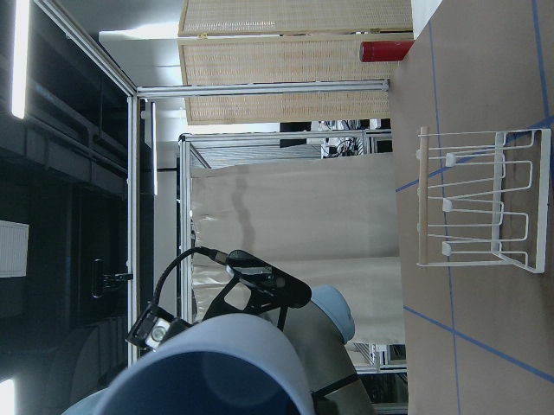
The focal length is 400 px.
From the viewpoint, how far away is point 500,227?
0.750m

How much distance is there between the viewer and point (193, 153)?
88.20 inches

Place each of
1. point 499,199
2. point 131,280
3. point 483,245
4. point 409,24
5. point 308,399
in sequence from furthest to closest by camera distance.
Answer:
point 409,24
point 131,280
point 483,245
point 499,199
point 308,399

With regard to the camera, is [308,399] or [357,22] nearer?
[308,399]

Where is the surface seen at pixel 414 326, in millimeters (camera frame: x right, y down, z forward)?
(432, 380, 1260)

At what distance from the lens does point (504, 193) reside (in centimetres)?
73.1

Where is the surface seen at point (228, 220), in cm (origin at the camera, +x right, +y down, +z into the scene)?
(-24.6, 7.0, 200.2)

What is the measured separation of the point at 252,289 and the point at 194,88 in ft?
3.929

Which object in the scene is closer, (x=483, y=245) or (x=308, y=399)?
(x=308, y=399)

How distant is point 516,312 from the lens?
0.712m

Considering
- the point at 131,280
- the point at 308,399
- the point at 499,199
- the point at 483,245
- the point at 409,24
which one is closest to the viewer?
the point at 308,399

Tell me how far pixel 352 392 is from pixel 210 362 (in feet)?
0.785

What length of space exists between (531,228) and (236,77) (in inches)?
60.46

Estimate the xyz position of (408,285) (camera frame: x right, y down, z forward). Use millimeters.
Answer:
(432, 264, 1319)

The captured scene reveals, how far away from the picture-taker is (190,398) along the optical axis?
0.204m

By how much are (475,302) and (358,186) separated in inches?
45.97

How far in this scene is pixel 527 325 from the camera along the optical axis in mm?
679

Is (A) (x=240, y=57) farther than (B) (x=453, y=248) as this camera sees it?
Yes

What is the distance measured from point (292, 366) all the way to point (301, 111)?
184.1 cm

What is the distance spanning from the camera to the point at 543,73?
0.613 meters

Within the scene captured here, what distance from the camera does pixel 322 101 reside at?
188.9cm

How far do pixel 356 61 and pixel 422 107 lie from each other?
0.847 metres

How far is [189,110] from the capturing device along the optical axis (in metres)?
1.916
